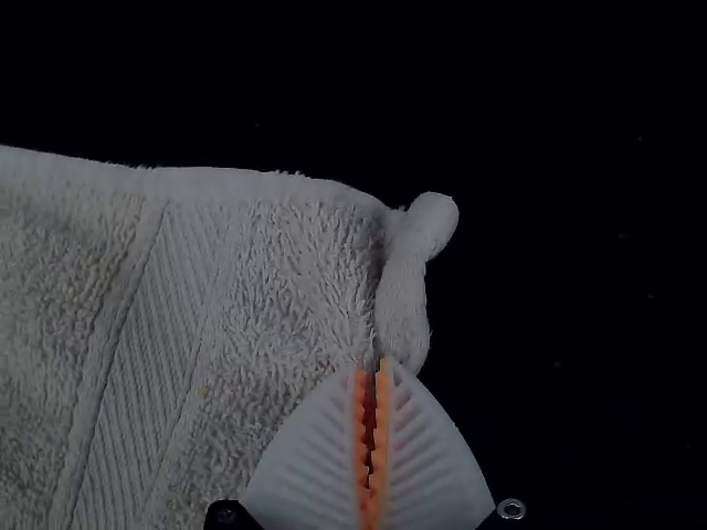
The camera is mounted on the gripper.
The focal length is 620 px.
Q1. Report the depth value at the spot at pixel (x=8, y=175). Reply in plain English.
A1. In this image, the depth of the spot at pixel (x=8, y=175) is roughly 14.6 centimetres.

